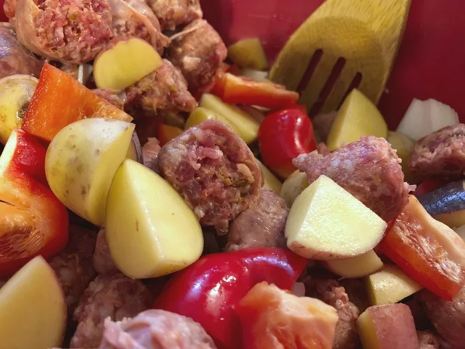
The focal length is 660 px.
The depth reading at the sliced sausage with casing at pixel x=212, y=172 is 8.7 in.
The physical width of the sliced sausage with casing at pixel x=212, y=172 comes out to 1.3 in.
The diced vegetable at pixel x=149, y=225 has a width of 1.1 in.
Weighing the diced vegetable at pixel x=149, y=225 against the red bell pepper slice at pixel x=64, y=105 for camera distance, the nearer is the diced vegetable.
